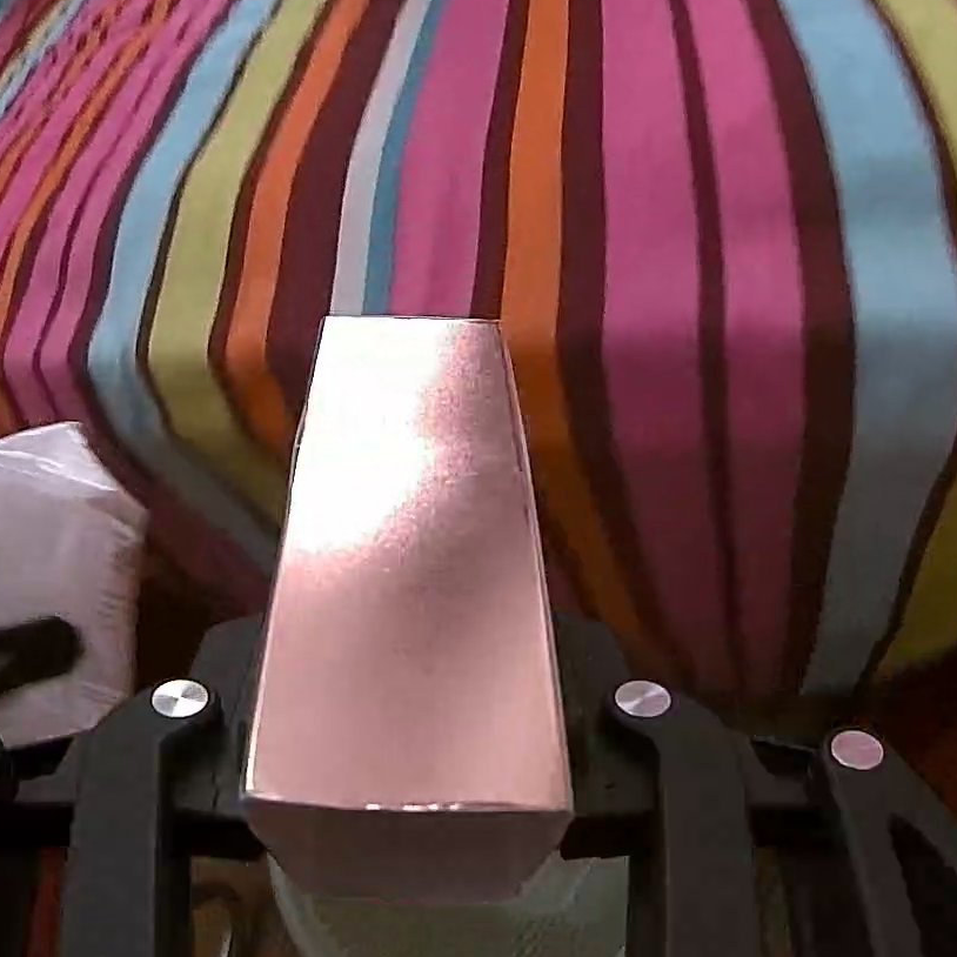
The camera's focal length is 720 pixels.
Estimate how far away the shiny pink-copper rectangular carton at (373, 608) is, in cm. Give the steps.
Actual span ≈ 2.9 cm
Endpoints: (269, 606), (548, 613)
Span in pixels = √((548 − 269)² + (613 − 606)²) = 279 px
Distance = focal length × actual span / span in pixels = 720 × 2.9 / 279 = 7.5 cm
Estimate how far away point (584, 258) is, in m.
0.194
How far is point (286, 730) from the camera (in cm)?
6.2
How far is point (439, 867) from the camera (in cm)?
6.6
